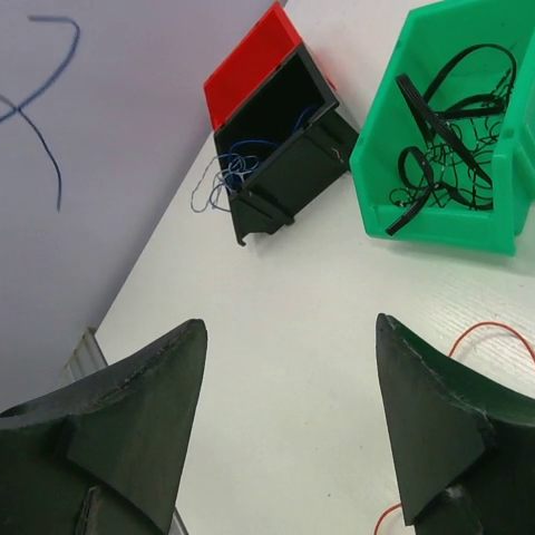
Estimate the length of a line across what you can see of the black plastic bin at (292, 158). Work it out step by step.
Actual size ≈ 12.9 cm
Edge pixels: (238, 108), (318, 194)
Size in pixels = sqrt((318 - 238)^2 + (194 - 108)^2) = 117 px
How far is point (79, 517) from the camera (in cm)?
7.0
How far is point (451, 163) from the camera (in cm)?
34.3
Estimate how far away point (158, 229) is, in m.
0.691
